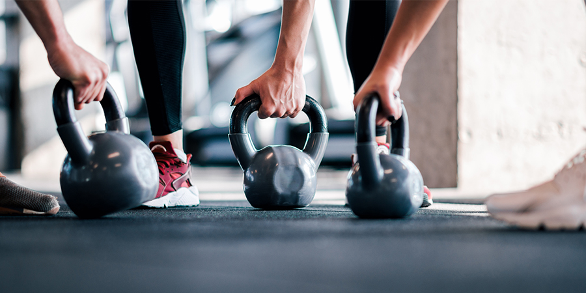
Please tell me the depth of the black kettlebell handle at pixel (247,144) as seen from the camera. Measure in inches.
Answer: about 46.0 inches
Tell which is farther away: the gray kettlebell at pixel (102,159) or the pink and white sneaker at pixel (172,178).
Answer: the pink and white sneaker
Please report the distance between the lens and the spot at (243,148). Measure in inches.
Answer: about 45.9 inches
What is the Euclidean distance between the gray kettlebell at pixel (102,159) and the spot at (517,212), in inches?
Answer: about 23.5 inches
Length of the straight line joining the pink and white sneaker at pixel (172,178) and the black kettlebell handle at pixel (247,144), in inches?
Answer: about 7.1 inches
